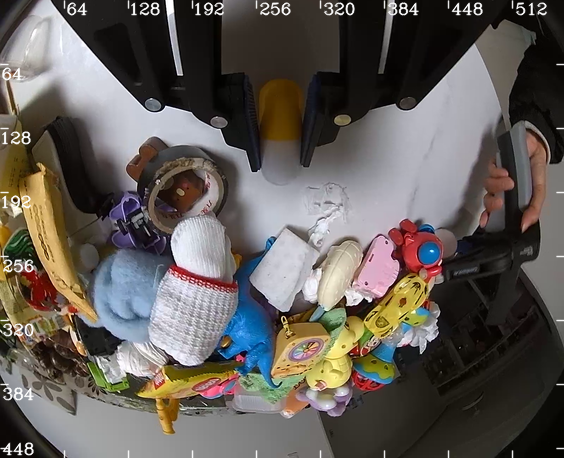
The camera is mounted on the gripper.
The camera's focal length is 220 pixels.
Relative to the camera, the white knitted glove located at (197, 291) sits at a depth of 0.097 m.
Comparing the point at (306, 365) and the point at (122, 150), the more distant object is the point at (306, 365).
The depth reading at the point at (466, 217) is 0.247 m.
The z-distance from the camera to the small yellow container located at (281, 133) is 0.101 m.
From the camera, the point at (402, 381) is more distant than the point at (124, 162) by 2.521 m.
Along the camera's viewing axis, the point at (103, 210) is 0.099 m out.
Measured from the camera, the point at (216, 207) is 0.120 m away.
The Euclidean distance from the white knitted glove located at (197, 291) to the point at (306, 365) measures 0.135 m.
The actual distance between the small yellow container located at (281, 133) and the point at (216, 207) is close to 0.054 m.
